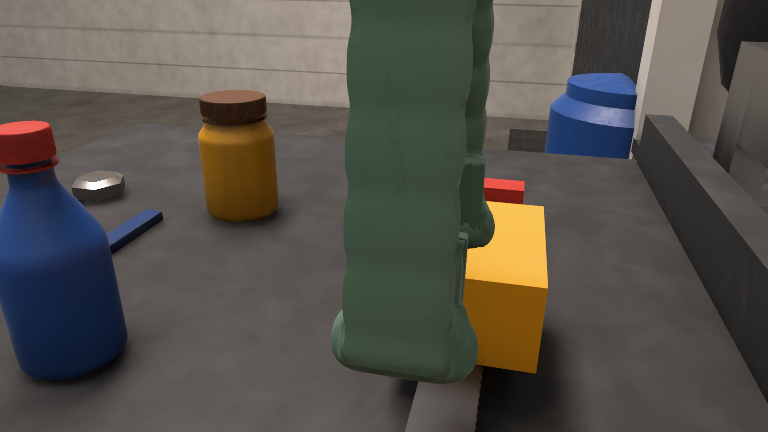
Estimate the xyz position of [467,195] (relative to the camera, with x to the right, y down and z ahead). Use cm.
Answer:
(3.4, -0.8, 23.4)

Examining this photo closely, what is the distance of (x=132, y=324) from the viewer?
0.379 meters

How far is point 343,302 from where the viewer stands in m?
0.153

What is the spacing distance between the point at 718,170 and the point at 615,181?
151 millimetres

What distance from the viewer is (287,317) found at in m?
0.388

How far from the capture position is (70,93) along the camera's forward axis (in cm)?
560.4

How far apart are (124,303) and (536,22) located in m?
4.621

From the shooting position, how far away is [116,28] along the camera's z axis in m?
5.367

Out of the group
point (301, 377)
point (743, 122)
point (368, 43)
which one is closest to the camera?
point (368, 43)

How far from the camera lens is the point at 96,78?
5.626 metres

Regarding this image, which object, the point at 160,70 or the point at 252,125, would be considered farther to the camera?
the point at 160,70

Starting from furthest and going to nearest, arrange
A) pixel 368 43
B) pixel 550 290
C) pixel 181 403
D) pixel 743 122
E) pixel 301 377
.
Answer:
pixel 743 122 > pixel 550 290 > pixel 301 377 > pixel 181 403 > pixel 368 43

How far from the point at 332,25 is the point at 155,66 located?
1.824 meters

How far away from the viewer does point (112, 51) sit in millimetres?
5470

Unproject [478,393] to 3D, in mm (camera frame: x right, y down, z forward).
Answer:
(46, 86, 277)

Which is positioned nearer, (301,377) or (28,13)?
(301,377)

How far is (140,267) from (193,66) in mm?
5336

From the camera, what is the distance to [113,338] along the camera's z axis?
33.9 cm

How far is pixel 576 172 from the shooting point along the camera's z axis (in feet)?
2.193

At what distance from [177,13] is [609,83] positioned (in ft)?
15.007

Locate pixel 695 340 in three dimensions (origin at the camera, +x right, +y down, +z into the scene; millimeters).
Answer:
(201, 80, 368)

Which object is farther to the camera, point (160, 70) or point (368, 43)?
point (160, 70)

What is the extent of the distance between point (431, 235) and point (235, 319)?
27.6 cm
